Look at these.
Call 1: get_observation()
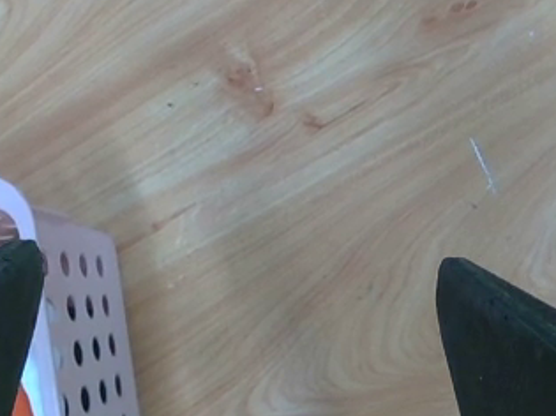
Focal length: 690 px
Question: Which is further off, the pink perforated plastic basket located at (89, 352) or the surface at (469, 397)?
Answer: pink perforated plastic basket located at (89, 352)

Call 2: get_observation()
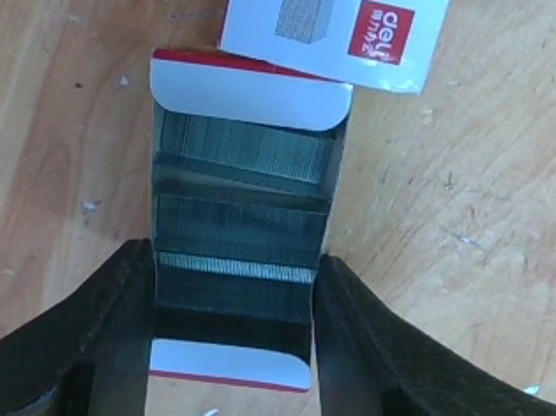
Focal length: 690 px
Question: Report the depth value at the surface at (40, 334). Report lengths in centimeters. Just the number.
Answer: 9.4

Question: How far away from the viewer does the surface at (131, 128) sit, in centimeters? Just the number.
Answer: 14.4

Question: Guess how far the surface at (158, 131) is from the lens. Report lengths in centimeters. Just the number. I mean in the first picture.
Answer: 28.5

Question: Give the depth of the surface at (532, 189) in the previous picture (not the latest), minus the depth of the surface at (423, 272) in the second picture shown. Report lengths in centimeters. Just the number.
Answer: 10.4

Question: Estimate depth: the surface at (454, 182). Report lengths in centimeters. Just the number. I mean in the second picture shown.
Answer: 14.5

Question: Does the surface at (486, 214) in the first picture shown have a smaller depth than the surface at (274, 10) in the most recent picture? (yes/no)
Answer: No

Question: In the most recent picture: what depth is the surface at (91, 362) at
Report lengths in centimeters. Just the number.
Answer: 8.4

